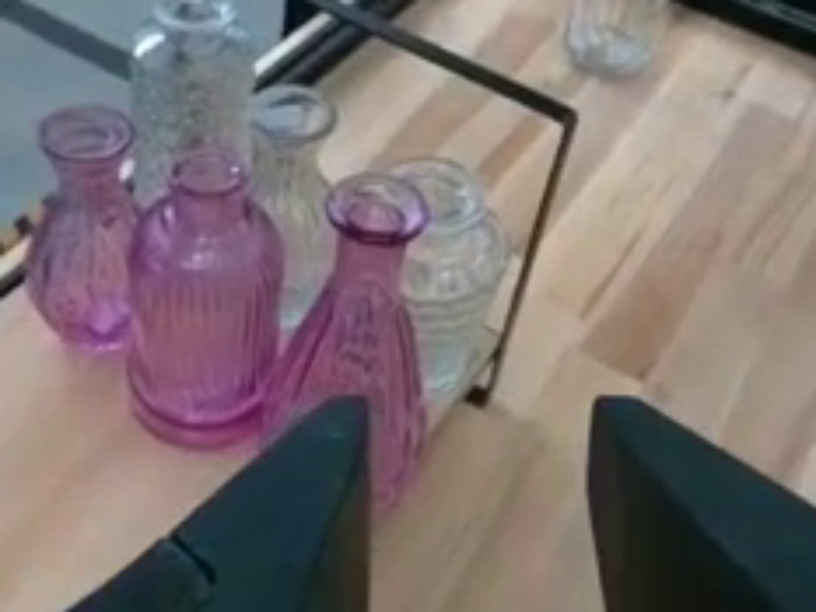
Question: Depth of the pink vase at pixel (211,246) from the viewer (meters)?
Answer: 0.423

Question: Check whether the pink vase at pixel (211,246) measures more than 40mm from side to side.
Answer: Yes

